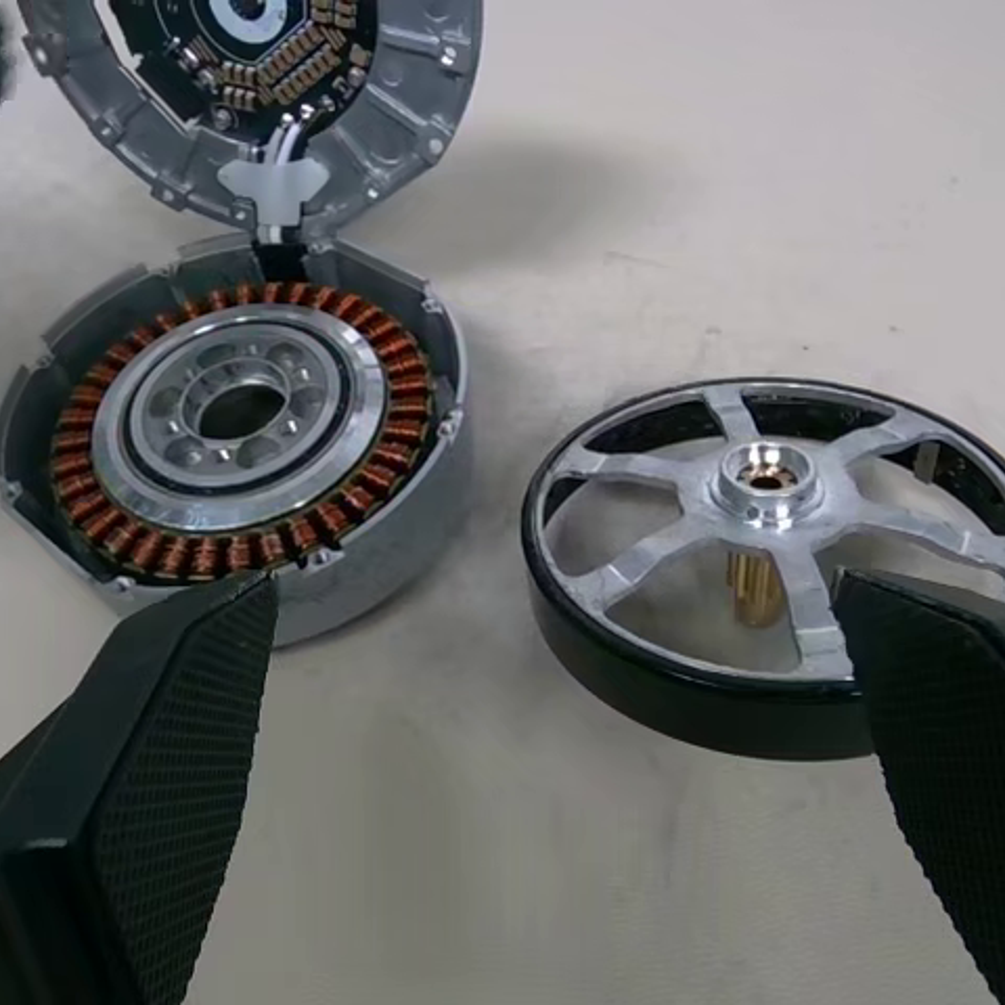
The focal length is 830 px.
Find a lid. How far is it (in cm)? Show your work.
Position in the image: (271, 116)
Endpoints: (84, 120), (459, 120)
Size in the image = 459 - 84 = 375 px
True size ≈ 8.0 cm
Depth = focal length · true size / size in the image = 830 · 8.0 / 375 = 17.7 cm
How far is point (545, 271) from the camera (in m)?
0.212
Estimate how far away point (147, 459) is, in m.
0.159
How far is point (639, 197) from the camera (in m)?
0.224
